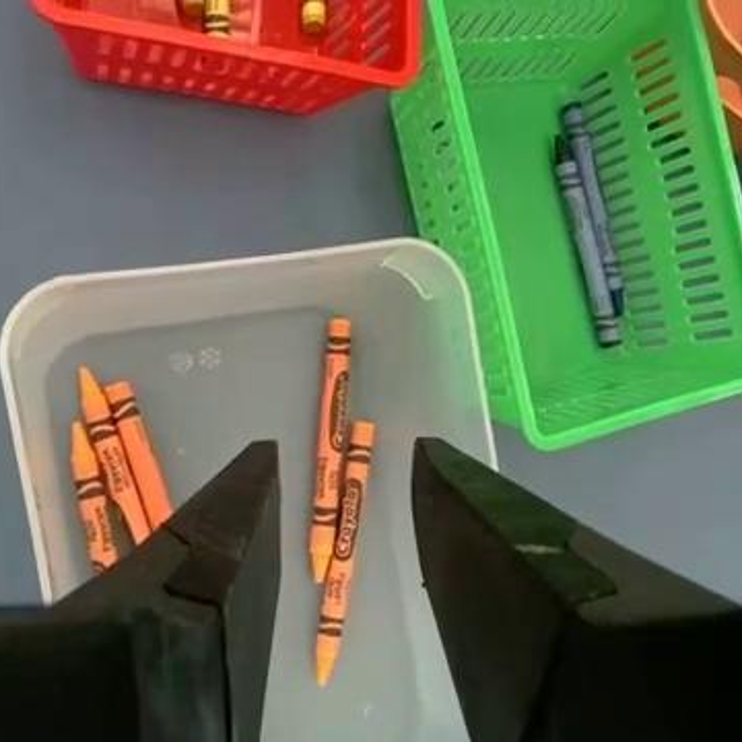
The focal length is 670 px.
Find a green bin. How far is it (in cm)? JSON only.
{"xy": [524, 54], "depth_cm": 25.5}
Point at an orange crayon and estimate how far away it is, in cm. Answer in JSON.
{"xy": [104, 435], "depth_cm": 21.3}
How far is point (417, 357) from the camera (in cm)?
22.3
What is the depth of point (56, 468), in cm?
21.4
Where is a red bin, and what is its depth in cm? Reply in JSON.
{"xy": [291, 73], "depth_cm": 20.0}
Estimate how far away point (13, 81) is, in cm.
22.2
